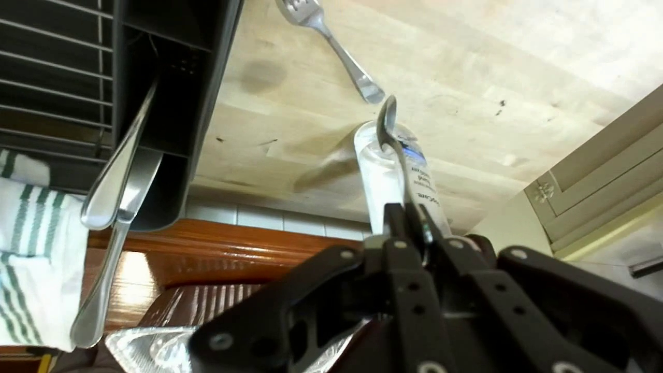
Operator: Which is farther out, the surface at (186, 243) or the surface at (13, 198)?
(a) the surface at (186, 243)
(b) the surface at (13, 198)
Robot: (a)
Operator: Which is farther out, the surface at (348, 160) or the fork at (344, 54)?
(a) the surface at (348, 160)
(b) the fork at (344, 54)
Robot: (a)
Operator: Let me know the depth of the surface at (510, 90).
(a) 94cm
(b) 48cm
Robot: (b)
Operator: How far away does the surface at (224, 271) sit from the point where this was shot?
(a) 22cm
(b) 42cm
(c) 12cm
Robot: (b)
